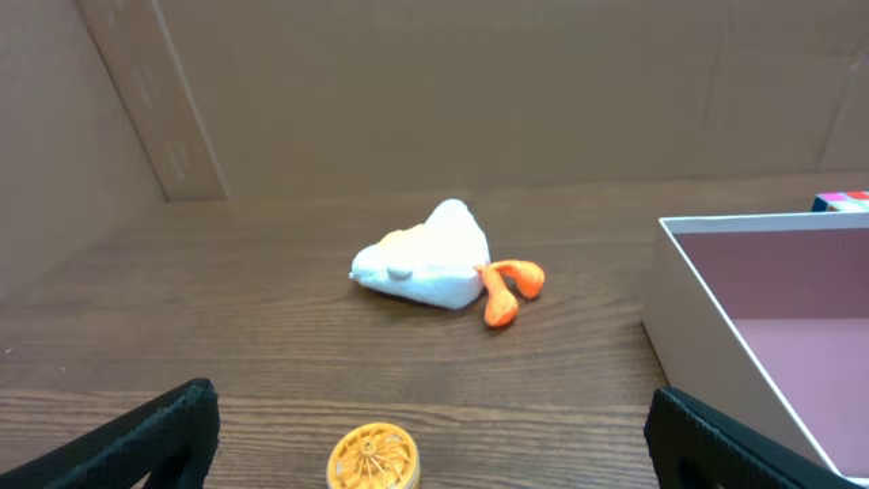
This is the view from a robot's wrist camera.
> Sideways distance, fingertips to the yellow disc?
3.3 cm left
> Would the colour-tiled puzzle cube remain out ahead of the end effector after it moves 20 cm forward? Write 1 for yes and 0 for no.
1
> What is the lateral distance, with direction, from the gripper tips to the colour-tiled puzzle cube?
34.1 cm right
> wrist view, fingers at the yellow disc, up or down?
down
